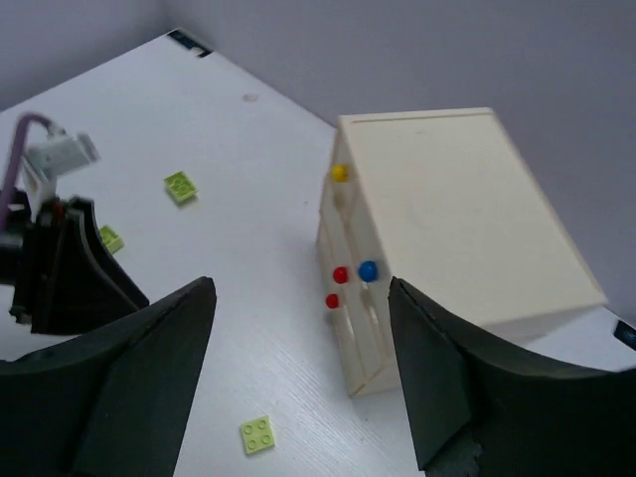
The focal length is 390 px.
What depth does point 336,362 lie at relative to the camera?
499 mm

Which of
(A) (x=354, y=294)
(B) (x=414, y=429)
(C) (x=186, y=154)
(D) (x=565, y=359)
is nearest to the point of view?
(B) (x=414, y=429)

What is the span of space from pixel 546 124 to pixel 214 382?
51.2 cm

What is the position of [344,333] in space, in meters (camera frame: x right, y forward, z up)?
(0.031, 0.469, -0.107)

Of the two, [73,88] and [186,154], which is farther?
[73,88]

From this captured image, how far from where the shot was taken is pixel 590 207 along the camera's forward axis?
502 mm

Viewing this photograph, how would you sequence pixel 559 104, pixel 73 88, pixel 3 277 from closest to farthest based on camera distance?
pixel 3 277
pixel 559 104
pixel 73 88

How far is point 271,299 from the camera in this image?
1.750 ft

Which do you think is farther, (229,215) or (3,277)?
(229,215)

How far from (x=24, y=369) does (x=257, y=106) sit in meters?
0.725

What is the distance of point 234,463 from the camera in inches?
16.85

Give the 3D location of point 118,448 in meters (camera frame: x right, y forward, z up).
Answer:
(-0.039, 0.076, -0.040)

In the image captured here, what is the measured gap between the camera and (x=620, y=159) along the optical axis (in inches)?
17.44

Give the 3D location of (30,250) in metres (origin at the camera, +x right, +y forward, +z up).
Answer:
(-0.217, 0.290, -0.005)

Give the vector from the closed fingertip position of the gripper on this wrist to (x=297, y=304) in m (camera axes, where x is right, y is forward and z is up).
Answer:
(-0.022, 0.385, -0.066)

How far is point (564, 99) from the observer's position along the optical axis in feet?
1.446

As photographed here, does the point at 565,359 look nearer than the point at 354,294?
No

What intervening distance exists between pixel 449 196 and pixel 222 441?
0.361 meters

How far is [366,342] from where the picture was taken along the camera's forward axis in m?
0.379

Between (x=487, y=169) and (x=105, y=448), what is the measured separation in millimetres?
376

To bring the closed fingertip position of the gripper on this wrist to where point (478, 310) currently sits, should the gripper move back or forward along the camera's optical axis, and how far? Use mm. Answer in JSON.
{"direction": "forward", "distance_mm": 142}

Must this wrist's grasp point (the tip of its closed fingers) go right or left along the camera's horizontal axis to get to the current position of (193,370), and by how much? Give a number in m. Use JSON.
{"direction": "left", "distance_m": 0.032}

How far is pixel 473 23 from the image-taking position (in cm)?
45.2

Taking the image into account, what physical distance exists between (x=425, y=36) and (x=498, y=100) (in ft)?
0.411

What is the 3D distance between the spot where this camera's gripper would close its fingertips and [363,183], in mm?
213

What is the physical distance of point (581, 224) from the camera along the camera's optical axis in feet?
1.721
